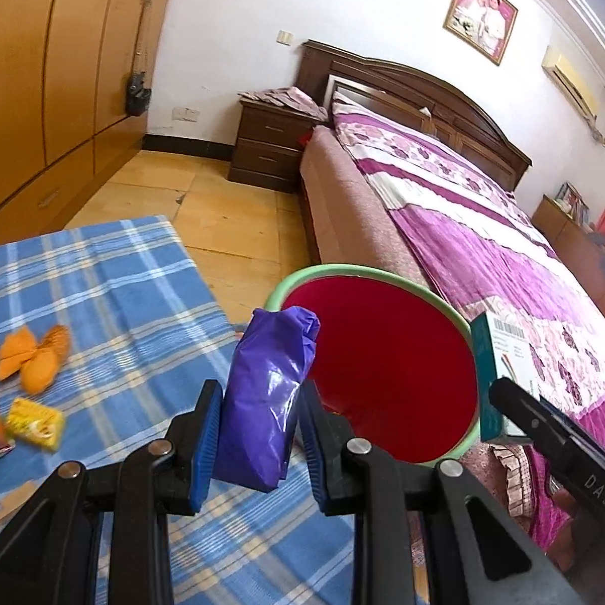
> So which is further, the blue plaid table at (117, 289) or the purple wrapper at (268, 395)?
blue plaid table
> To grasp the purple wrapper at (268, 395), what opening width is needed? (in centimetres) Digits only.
2.6
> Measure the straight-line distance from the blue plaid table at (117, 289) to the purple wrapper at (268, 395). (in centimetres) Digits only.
22.3
